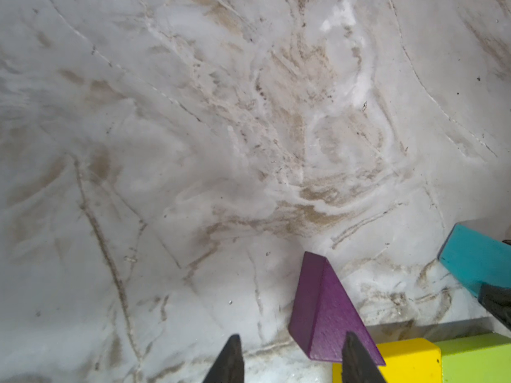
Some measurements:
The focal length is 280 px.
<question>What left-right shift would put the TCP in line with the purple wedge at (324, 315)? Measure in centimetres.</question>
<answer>right by 1.4 centimetres</answer>
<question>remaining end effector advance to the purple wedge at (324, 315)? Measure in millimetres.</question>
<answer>24 millimetres</answer>
